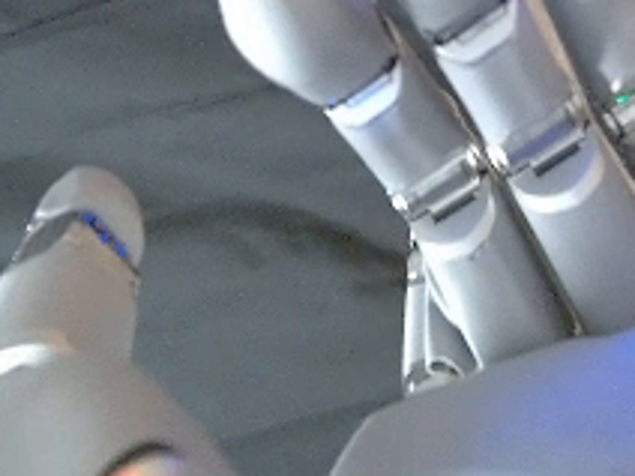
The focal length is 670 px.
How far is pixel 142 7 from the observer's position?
2.015 ft

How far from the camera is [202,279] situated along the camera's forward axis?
2.148 ft

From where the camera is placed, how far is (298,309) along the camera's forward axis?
643 millimetres

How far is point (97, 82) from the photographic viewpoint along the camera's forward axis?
0.635 meters

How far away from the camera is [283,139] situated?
2.019 ft

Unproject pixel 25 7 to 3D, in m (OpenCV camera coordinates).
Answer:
(-0.249, -0.190, 0.634)

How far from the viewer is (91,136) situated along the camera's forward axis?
0.647 metres

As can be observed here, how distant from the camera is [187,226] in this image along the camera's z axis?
648mm

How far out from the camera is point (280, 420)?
2.185ft

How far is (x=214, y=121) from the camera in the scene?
0.624 meters
